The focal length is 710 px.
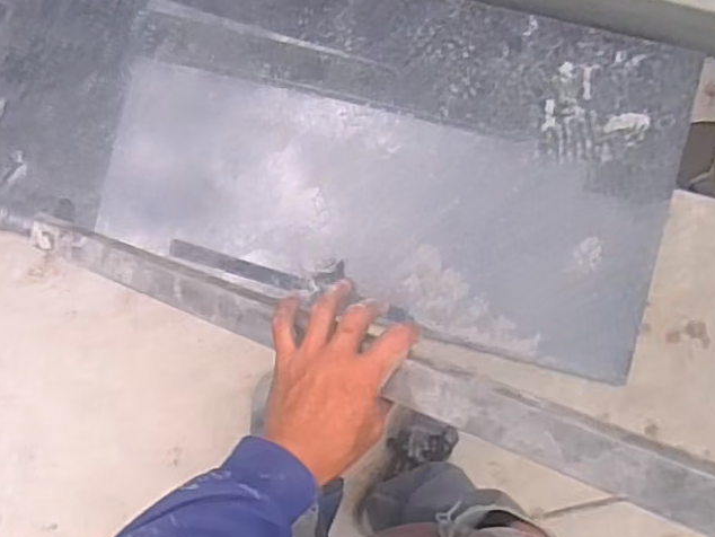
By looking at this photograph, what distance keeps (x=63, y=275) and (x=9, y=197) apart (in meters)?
0.172

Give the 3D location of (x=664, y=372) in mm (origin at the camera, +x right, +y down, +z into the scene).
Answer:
(542, 186, 1328)

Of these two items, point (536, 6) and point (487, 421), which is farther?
point (536, 6)

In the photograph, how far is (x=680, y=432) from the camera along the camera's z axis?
1318 millimetres

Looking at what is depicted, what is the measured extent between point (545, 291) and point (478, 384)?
0.801 m

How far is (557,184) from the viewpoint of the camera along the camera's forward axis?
129.9cm

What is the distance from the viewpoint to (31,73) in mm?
1245

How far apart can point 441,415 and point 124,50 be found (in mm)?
1011

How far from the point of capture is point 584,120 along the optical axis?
1.308 m

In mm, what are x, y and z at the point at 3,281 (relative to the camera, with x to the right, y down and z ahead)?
(-658, 24, 1251)

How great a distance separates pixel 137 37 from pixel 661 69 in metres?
0.941

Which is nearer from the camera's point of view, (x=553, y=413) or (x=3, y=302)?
(x=553, y=413)

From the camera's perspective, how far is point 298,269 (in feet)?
4.200

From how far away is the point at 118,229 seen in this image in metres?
1.252

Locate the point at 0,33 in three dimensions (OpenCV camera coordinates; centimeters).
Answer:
(-66.4, -43.8, 125.4)

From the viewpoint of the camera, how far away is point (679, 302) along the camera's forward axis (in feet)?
4.370

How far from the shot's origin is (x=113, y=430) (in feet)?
4.225

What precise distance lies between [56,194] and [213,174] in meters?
0.290

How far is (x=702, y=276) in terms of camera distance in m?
1.334

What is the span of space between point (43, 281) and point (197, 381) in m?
0.346
